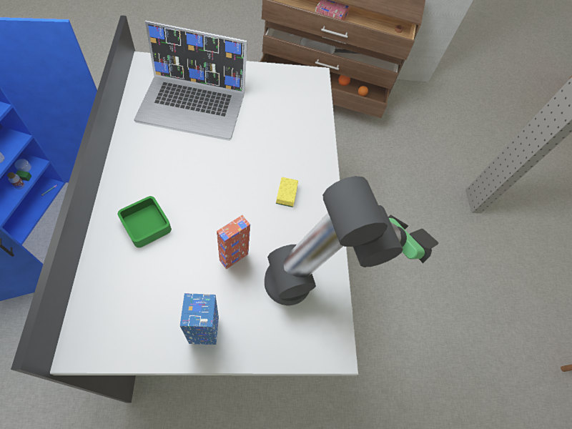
Compute the depth of the tray at column 144, row 221 in camera coordinates. [feet] Answer: 4
am i right that the box at column 233, row 241 is further from camera than the sponge at column 287, row 191 Answer: Nope
Any idea how far the point at column 163, row 235 is from the laptop at column 194, row 81? [feet] Answer: 2
Less than 9 ft between the lens and the laptop at column 194, row 81? Answer: Yep
Is the point at column 293, row 299 at less than 8 ft from the camera? Answer: Yep
Quick one: depth of the point at column 163, row 235? [feet] Answer: 4
Estimate how far from the lens the point at column 212, row 236 is. [feet] Answer: 4
